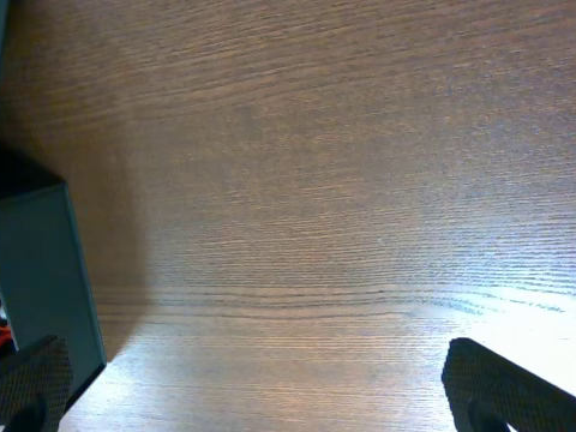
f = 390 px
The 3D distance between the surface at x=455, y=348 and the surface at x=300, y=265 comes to 7.9 inches.
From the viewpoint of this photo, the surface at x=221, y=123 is 10.6 inches away.
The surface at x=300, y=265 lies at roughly 11.6 inches from the camera.
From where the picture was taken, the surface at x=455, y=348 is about 3.7 inches away.
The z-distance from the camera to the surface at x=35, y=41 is 10.6 inches.
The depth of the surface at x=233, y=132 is 10.6 inches.
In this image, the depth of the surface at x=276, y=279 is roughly 11.8 inches.
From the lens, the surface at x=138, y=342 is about 13.4 inches away.
